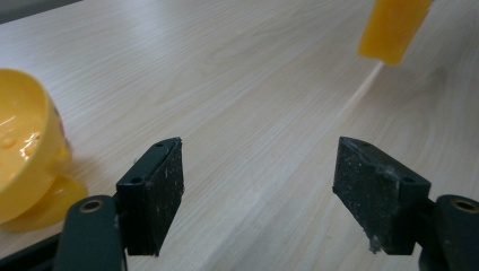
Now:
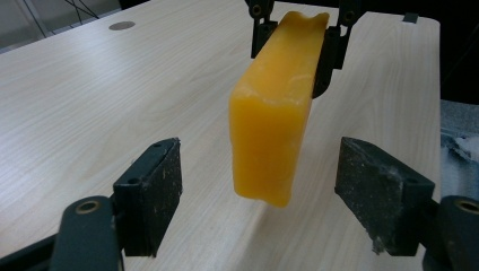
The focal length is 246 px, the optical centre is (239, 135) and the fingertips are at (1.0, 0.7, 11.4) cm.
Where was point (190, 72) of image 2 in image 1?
[251, 28]
